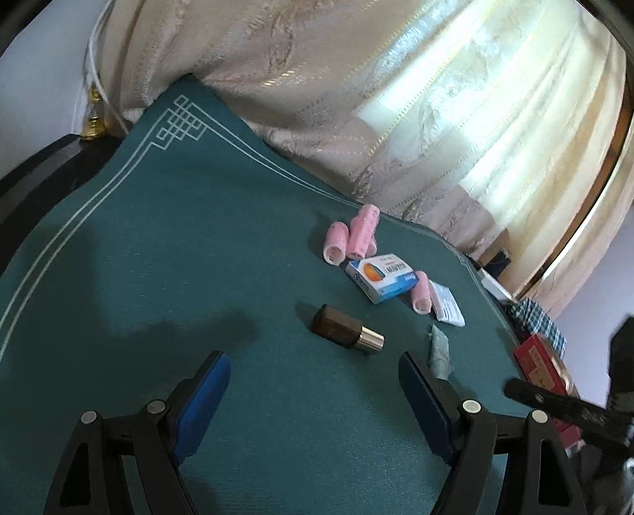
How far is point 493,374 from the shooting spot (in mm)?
279

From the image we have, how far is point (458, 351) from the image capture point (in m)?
0.28

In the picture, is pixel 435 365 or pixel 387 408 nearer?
pixel 387 408

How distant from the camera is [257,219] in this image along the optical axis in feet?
0.96

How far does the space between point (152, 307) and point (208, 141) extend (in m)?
0.29

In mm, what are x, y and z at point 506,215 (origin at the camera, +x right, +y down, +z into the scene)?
(589, -148, 645)

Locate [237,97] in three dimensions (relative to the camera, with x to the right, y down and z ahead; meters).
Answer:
(-0.115, -0.241, 0.320)

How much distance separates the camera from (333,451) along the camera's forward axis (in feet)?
0.41

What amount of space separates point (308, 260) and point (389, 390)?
0.508ft

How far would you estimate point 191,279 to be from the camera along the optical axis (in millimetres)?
184

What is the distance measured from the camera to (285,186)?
0.41 metres

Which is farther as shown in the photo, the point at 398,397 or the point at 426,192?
the point at 426,192

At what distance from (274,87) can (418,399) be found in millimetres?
390

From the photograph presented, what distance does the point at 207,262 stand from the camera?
8.08 inches

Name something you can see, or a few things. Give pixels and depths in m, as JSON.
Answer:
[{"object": "green table mat", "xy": [141, 282], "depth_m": 0.157}, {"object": "pale blue tube", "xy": [439, 350], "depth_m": 0.240}, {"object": "white sachet", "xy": [448, 303], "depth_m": 0.328}]

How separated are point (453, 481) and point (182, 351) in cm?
15.3

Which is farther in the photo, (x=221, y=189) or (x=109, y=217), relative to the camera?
(x=221, y=189)

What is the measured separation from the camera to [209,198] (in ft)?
0.92
